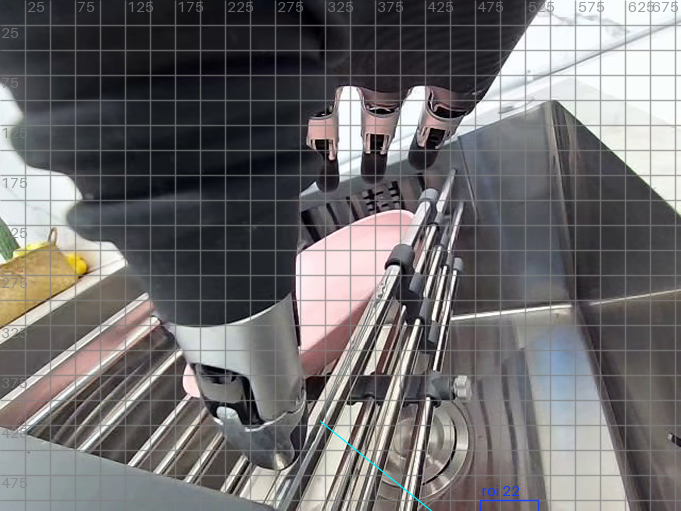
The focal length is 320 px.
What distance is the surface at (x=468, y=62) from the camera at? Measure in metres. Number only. 0.076
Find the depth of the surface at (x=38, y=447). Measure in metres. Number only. 0.067
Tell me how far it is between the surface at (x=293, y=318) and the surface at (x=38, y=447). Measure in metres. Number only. 0.060
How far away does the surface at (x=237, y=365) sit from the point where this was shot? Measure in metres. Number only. 0.066
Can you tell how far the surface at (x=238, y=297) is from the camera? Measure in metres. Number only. 0.058
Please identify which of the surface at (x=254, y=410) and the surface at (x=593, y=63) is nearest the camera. surface at (x=254, y=410)
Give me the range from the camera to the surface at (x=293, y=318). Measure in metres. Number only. 0.071
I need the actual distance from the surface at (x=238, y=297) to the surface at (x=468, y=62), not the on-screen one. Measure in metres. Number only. 0.075
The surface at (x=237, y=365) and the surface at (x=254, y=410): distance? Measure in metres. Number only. 0.014
